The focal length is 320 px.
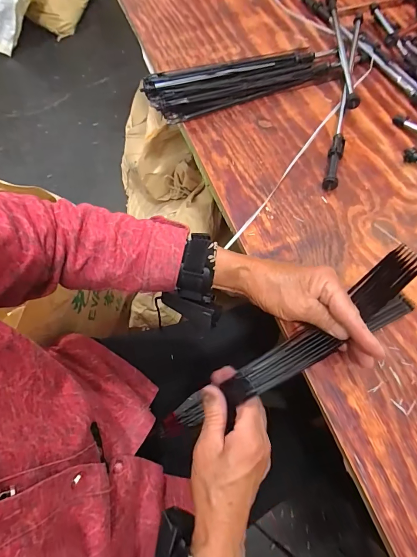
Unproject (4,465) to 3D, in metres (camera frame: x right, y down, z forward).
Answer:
(-0.130, 0.119, 0.206)

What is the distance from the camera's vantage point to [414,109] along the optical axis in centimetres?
53.8

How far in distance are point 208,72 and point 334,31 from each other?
0.892 feet

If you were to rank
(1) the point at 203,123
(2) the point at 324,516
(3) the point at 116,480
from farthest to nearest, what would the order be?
(2) the point at 324,516 → (1) the point at 203,123 → (3) the point at 116,480

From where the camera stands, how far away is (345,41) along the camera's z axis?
594mm

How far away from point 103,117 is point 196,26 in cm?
120.6

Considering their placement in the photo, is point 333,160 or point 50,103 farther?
point 50,103

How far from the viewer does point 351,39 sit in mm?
596

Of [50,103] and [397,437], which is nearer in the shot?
[397,437]

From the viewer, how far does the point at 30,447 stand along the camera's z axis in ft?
0.78

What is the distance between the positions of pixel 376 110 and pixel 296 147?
0.16 meters

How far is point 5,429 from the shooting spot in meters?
0.23

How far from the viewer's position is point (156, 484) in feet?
1.40

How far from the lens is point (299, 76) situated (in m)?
0.55

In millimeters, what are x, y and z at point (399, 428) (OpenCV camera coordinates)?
(195, 152, 328)

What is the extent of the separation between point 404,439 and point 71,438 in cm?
32.0

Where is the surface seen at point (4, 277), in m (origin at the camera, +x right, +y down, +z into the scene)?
(-0.170, -0.001, 0.272)

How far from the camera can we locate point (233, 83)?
0.54 meters

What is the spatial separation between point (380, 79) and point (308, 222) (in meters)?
0.34

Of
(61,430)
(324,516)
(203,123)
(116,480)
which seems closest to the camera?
(61,430)

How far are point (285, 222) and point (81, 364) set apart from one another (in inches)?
14.17

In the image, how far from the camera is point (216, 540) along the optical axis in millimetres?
263

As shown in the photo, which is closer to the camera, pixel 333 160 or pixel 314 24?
pixel 333 160
